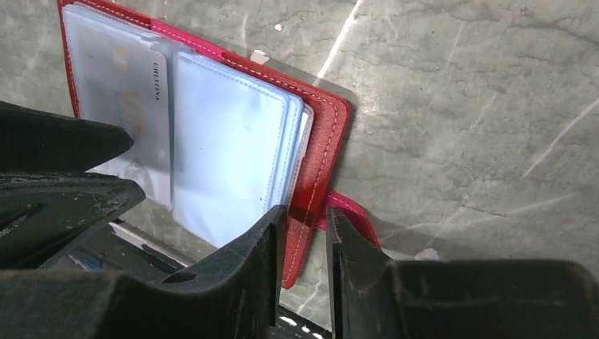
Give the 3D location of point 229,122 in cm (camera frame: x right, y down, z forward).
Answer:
(-3.0, -2.0, 15.2)

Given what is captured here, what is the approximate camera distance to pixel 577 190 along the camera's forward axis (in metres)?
0.102

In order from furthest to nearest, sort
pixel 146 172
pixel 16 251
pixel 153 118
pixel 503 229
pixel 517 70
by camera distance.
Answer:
1. pixel 146 172
2. pixel 153 118
3. pixel 16 251
4. pixel 503 229
5. pixel 517 70

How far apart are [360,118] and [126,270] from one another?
23.3 cm

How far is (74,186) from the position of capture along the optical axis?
13.9 centimetres

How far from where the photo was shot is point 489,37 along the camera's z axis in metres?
0.098

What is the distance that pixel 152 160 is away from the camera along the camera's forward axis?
0.617 ft

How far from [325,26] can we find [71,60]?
143mm

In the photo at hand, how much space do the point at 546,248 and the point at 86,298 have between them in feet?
0.438

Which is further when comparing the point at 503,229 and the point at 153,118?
the point at 153,118

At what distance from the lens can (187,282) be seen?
0.231ft

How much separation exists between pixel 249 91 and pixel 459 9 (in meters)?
0.080

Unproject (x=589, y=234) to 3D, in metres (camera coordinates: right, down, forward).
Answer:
(0.094, 0.021, 0.105)

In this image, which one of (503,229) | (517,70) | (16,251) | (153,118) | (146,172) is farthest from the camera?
(146,172)

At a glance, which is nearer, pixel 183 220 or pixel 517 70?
pixel 517 70

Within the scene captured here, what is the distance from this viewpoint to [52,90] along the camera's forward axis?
223mm

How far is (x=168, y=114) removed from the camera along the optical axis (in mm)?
168

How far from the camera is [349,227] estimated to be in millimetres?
111

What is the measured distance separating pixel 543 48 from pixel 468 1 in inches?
1.00

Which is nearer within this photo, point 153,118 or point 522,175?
point 522,175

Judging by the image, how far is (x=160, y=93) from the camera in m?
0.164

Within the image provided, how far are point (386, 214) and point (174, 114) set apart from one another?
10.8 cm

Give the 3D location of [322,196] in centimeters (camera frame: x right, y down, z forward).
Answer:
(1.0, 1.1, 14.7)
